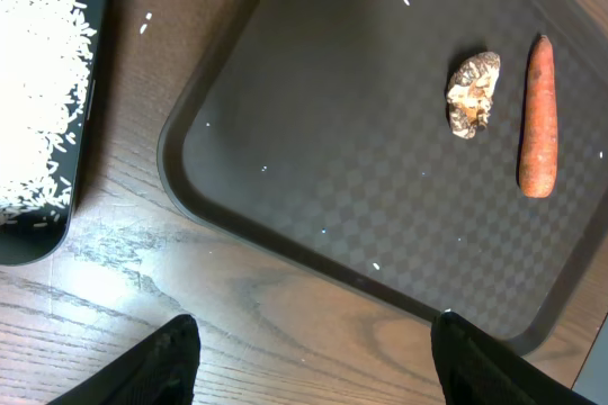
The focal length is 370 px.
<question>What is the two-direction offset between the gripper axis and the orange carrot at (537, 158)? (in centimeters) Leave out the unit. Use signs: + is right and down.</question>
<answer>+19.1, +3.1</answer>
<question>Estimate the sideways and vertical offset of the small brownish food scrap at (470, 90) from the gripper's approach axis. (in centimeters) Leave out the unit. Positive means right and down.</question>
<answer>+11.7, -2.7</answer>
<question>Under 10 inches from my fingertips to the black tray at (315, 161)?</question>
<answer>Yes</answer>
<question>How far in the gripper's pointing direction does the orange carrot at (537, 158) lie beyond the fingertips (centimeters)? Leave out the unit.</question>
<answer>22.9</answer>
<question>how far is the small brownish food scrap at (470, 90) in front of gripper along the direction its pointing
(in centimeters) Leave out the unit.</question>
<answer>21.9</answer>
